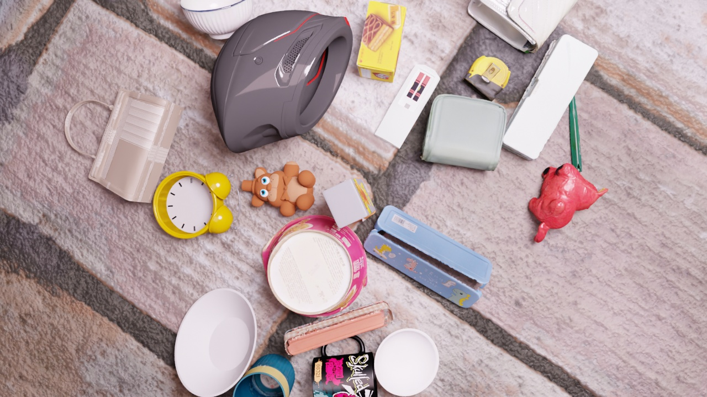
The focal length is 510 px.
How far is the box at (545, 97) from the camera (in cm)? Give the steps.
Edge pixels: (579, 40), (513, 152)
Real span ≈ 21.0 cm
Span in the image = √((579 - 513)² + (152 - 40)²) = 130 px
Distance from the camera = focal length × real span / span in the image = 510 × 21.0 / 130 = 82.4 cm
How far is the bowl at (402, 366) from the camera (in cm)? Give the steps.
Edge pixels: (406, 328), (406, 396)
Real span ≈ 11.5 cm
Span in the image = 396 - 328 = 68 px
Distance from the camera = focal length × real span / span in the image = 510 × 11.5 / 68 = 86.2 cm
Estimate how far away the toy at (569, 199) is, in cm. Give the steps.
Edge pixels: (536, 241), (607, 188)
Real span ≈ 14.2 cm
Span in the image = √((607 - 536)² + (241 - 188)²) = 89 px
Distance from the camera = focal length × real span / span in the image = 510 × 14.2 / 89 = 81.4 cm
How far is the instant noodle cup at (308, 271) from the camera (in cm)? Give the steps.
Edge pixels: (263, 266), (367, 266)
Real span ≈ 17.1 cm
Span in the image = 367 - 263 = 104 px
Distance from the camera = focal length × real span / span in the image = 510 × 17.1 / 104 = 83.9 cm
